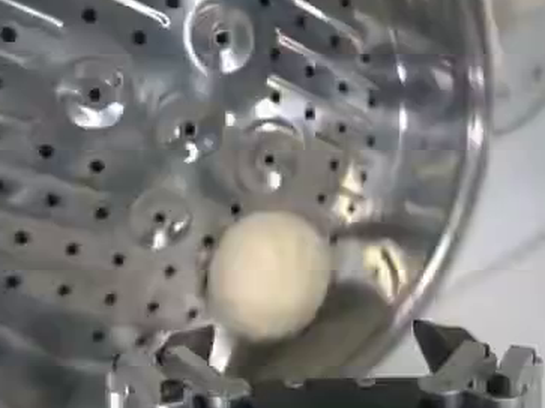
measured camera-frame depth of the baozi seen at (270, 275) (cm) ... 27
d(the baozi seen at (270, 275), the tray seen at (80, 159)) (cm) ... 11
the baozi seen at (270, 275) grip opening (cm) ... 7
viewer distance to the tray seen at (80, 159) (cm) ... 25
